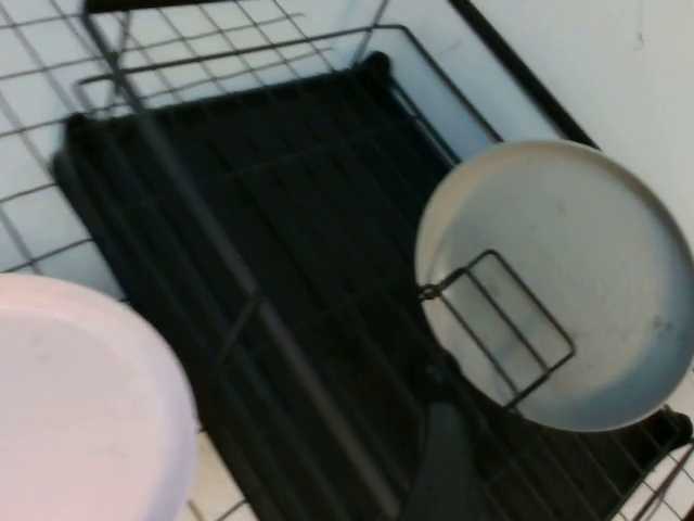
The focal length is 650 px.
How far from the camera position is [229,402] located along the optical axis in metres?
0.404

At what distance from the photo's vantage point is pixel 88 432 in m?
0.364

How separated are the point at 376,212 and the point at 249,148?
116 millimetres

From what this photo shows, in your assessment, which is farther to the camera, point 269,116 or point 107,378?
point 269,116

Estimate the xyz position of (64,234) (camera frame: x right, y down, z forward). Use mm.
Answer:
(-177, -21, 428)

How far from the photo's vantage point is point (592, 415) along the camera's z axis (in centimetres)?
44.1

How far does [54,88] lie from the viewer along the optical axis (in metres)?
0.479

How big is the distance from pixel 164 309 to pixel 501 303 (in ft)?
0.772

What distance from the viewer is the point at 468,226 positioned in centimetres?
47.7

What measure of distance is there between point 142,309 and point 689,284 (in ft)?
1.163

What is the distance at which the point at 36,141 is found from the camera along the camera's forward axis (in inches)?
17.77

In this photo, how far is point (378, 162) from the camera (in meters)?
0.578

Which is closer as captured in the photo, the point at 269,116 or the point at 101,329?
the point at 101,329

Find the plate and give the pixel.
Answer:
[586, 250]

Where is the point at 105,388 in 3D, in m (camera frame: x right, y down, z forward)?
(-0.134, 0.069, 0.379)

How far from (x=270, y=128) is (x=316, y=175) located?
56 millimetres

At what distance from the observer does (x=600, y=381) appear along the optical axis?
44.8 cm

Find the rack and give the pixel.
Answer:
(272,217)
